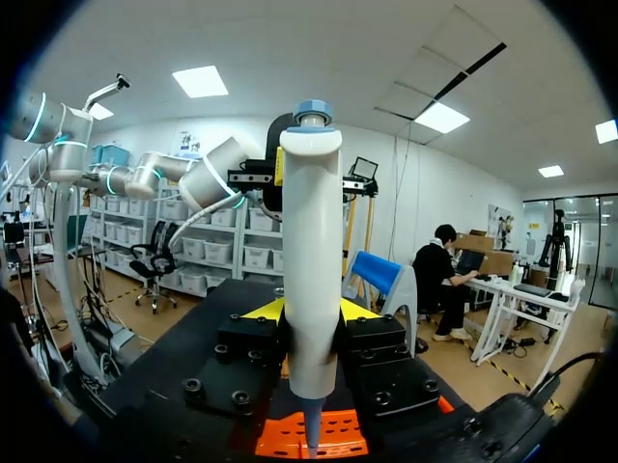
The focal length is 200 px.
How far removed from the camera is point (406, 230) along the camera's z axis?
286.3cm

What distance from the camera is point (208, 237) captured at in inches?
93.82

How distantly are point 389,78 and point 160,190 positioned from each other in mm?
2973

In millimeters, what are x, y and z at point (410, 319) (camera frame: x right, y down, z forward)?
(204, 197, 358)

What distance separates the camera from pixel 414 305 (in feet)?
1.178

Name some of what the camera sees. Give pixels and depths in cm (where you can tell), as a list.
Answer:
- pipette [311, 270]: 7.0 cm
- bin [285, 436]

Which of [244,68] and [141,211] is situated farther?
[141,211]

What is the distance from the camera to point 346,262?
213.9 centimetres

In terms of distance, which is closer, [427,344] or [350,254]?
[427,344]

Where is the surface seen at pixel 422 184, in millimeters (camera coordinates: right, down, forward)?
(1765, -658, 2908)

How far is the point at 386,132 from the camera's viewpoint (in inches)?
110.89

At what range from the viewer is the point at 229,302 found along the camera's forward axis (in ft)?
2.316

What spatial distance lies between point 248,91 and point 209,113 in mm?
964

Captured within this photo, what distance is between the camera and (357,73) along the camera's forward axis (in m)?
1.602

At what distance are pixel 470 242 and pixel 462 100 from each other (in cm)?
226.9

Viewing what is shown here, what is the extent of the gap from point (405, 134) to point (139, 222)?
14.040ft

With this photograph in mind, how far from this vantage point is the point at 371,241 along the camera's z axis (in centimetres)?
279.3

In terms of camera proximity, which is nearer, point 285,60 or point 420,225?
point 285,60
